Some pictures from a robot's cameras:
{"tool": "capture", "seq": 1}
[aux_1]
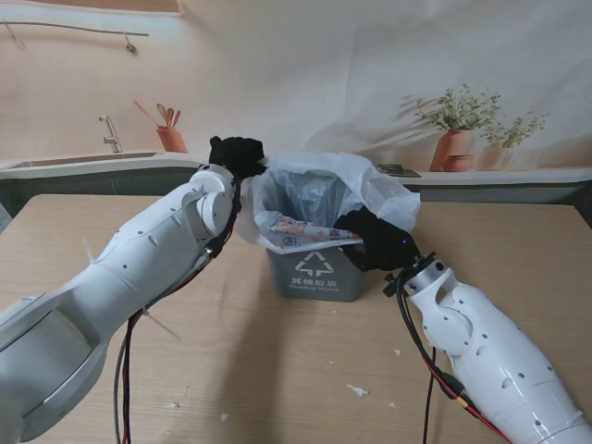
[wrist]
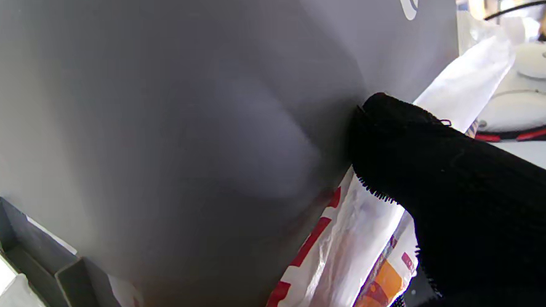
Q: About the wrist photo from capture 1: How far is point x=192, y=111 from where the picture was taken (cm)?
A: 7.2 cm
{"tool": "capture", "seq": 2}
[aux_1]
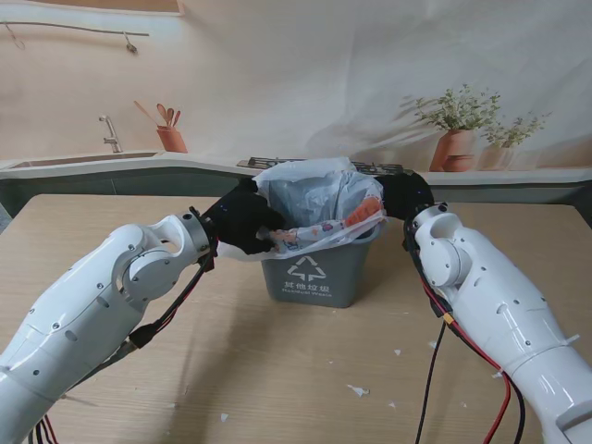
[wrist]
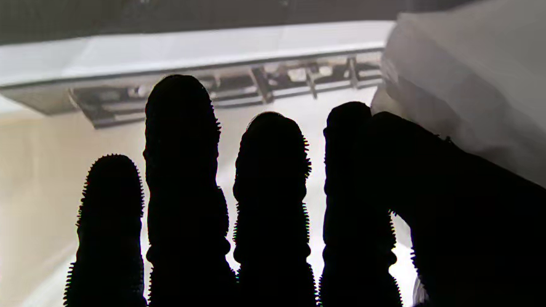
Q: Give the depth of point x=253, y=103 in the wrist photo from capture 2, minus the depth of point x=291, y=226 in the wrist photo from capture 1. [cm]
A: 22.7 cm
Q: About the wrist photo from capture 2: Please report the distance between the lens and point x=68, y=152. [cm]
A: 26.6 cm
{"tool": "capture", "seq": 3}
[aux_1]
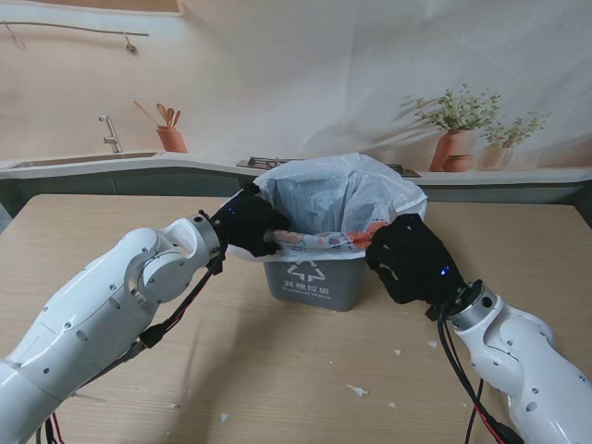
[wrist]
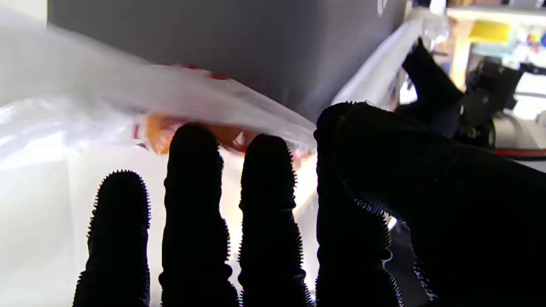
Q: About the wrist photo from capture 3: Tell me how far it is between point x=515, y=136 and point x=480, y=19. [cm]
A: 169.7 cm
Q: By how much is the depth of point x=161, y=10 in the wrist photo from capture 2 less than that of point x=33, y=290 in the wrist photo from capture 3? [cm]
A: 12.8 cm
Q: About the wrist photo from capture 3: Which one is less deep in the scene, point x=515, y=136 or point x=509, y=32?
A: Point x=515, y=136
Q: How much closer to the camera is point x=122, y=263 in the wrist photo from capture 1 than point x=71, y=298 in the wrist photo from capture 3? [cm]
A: 40.7 cm
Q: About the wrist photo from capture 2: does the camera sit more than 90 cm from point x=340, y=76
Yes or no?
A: No
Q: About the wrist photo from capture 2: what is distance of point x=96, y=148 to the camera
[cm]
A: 27.3 cm
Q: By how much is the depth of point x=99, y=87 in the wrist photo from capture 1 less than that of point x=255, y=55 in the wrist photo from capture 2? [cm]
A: 25.9 cm
